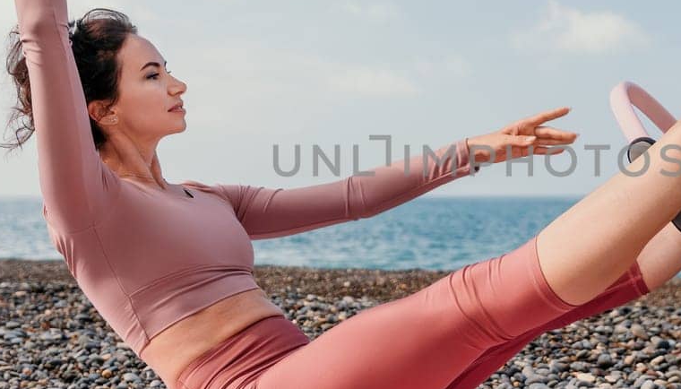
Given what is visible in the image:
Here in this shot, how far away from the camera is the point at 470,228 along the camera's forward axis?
1713 inches

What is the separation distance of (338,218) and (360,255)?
21802mm

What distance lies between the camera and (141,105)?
3227mm

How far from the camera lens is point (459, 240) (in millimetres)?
32807

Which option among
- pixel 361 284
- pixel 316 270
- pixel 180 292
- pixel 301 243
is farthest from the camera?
pixel 301 243

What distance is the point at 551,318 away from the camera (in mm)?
2412

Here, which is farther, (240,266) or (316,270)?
(316,270)

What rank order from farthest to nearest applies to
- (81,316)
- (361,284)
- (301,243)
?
(301,243), (361,284), (81,316)

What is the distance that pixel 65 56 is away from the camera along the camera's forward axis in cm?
262

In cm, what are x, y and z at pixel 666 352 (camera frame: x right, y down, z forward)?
(196, 96, 559)

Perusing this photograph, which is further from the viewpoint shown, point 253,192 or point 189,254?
point 253,192

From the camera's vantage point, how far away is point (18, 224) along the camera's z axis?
153ft

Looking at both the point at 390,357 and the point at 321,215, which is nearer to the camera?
the point at 390,357

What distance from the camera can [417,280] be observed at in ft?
33.4

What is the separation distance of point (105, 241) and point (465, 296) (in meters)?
1.14

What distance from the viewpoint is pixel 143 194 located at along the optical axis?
10.00 ft

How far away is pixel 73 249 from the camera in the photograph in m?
2.96

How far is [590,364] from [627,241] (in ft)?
10.8

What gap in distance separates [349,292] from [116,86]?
6.13 meters

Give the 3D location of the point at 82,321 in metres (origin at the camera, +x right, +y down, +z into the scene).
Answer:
(-1.88, 0.94, 7.48)

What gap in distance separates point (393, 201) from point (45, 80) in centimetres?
144

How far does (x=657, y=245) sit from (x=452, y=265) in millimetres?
17786

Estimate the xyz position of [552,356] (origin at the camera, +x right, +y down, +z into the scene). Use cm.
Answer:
(125, 96, 558)
